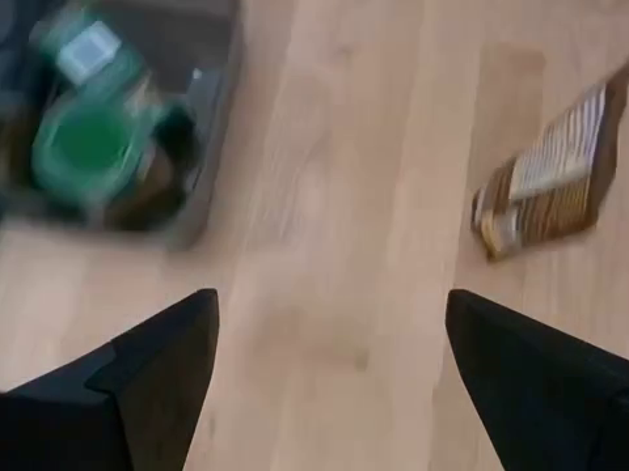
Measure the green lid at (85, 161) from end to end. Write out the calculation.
Actual size ≈ 4.4 cm
Edges: (77, 205), (98, 102)
Size in the image = √((98 - 77)² + (205 - 102)²) = 105 px
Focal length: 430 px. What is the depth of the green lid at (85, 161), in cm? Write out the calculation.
Distance from the camera = focal length × actual size / size in the image = 430 × 4.4 / 105 = 18.0 cm
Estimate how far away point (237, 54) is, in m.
0.297
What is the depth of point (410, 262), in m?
0.279
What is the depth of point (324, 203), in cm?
28.6
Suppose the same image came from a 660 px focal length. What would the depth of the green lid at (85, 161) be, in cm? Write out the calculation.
Distance from the camera = focal length × actual size / size in the image = 660 × 4.4 / 105 = 27.7 cm
